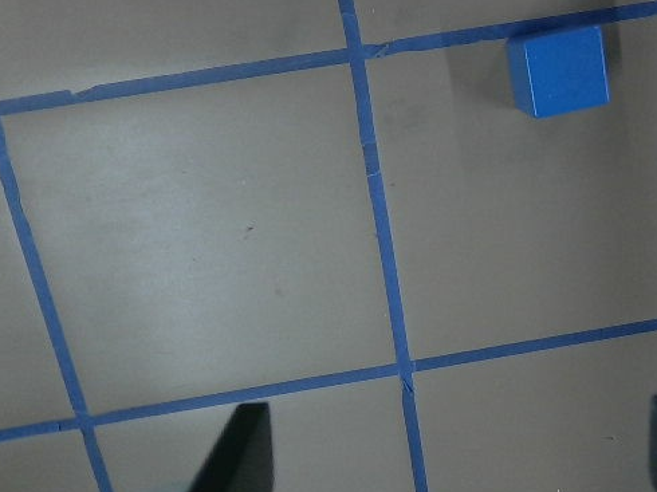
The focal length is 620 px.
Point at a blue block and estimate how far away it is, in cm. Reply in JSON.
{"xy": [558, 70], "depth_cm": 38.2}
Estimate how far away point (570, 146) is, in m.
0.445
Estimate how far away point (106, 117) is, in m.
0.415
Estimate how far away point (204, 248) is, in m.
0.441
